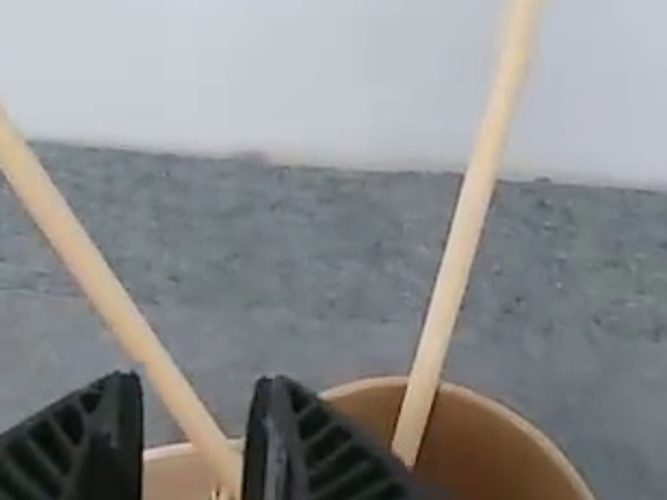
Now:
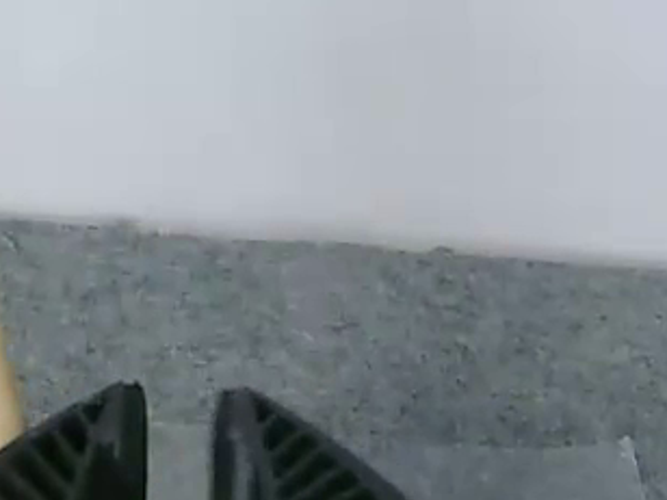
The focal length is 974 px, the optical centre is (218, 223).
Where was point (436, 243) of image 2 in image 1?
[537, 174]
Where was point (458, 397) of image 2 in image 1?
[556, 301]
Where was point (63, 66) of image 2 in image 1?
[211, 13]
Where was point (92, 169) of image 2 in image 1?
[230, 108]
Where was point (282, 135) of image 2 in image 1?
[398, 72]
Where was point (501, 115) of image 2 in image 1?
[594, 50]
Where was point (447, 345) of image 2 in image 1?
[546, 258]
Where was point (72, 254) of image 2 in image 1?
[213, 182]
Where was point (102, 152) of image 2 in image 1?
[240, 92]
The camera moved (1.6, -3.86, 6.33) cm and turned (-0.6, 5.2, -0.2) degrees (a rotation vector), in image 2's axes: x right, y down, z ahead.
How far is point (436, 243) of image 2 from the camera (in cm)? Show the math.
Match in image 1: (537, 174)
Lens distortion: small
Corrected for the turn = (537, 174) rotated by (0.6, -5.2, 0.2) degrees = (442, 166)
Disparity in y = 166 - 243 = -77 px
Pixels from centre = 166 - 223 = -57 px
Depth = (focal length * move down - pixels from centre * move ahead) / disparity = (974 * (-3.86) - (-57) * 6.33) / (-77) = (-3759.64 - (-360.81)) / (-77) = -3398.83 / (-77) = 44.1 cm
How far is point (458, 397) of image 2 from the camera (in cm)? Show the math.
Match in image 1: (556, 301)
Lens distortion: small
Corrected for the turn = (556, 301) rotated by (0.6, -5.2, 0.2) degrees = (459, 290)
Disparity in y = 290 - 397 = -107 px
Pixels from centre = 290 - 223 = 67 px
Depth = (focal length * move down - pixels from centre * move ahead) / disparity = (974 * (-3.86) - 67 * 6.33) / (-107) = (-3759.64 - 424.11) / (-107) = -4183.75 / (-107) = 39.1 cm
